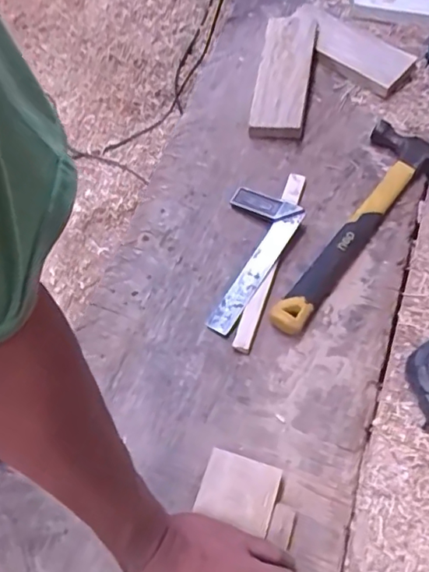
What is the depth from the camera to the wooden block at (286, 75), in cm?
71.7
